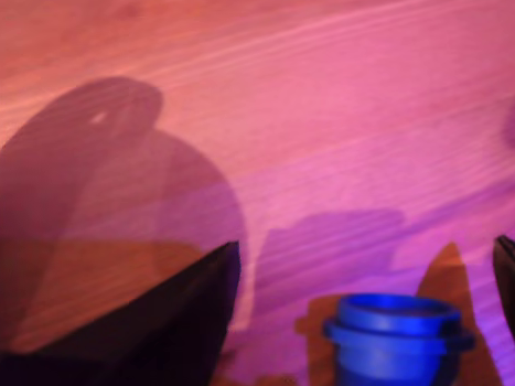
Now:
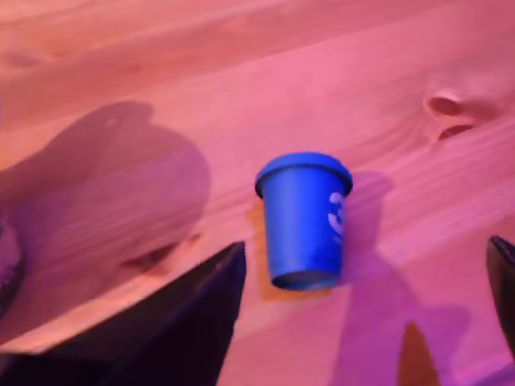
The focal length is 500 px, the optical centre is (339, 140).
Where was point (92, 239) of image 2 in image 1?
hidden
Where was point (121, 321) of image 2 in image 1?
on the gripper
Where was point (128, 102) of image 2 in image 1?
[123, 79]
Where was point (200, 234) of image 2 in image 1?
[233, 352]
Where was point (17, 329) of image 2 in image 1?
out of view
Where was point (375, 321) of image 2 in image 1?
out of view
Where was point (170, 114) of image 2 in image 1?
[188, 113]
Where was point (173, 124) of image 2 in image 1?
[193, 134]
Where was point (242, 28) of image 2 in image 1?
out of view
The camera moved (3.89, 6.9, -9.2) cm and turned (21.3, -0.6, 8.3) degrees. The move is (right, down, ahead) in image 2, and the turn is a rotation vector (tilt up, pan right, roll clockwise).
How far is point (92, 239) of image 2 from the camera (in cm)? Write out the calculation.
In image 1: hidden, so can't triangulate
Depth ~ 19.5 cm
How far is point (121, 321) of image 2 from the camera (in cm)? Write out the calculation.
In image 1: it moves with the camera, so can't triangulate
Depth ~ 9.1 cm
